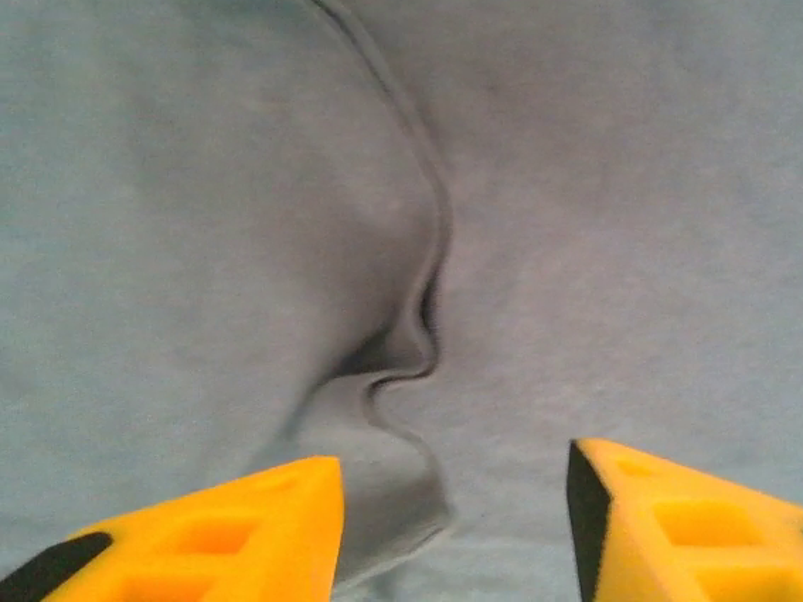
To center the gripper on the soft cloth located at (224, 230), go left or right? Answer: left
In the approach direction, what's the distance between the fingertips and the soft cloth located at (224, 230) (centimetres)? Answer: 5.2
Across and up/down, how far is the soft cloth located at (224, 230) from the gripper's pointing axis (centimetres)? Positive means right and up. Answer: [-5.4, 2.2]
